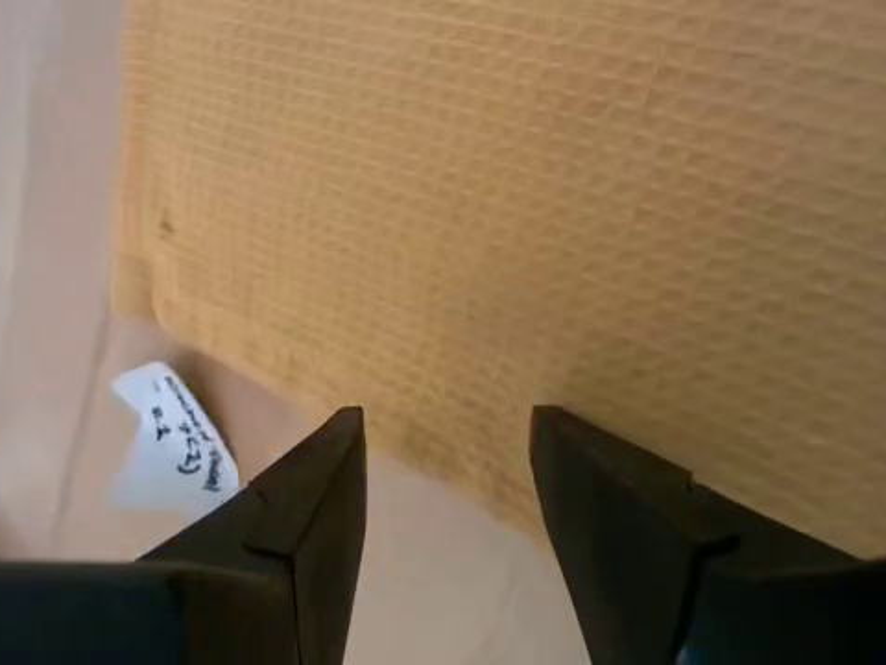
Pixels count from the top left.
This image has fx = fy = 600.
Is the small white tag at column 174, row 438 further left than the gripper is? yep
Looking down the gripper's axis, how far ahead of the tips is the small white tag at column 174, row 438? 2.1 inches
